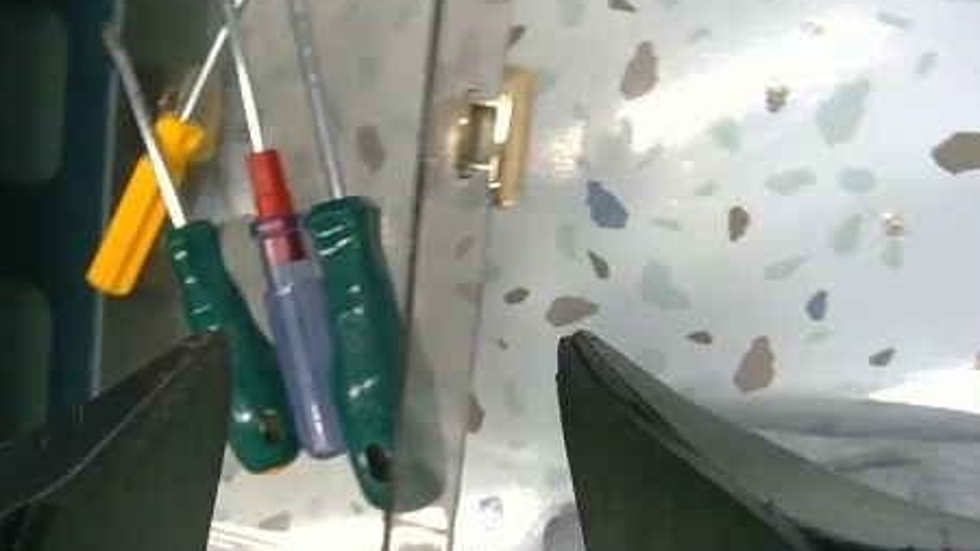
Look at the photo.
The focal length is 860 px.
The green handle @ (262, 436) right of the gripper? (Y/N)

N.

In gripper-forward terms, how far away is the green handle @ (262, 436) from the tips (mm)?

49 millimeters.

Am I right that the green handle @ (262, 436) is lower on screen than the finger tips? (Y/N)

Y.

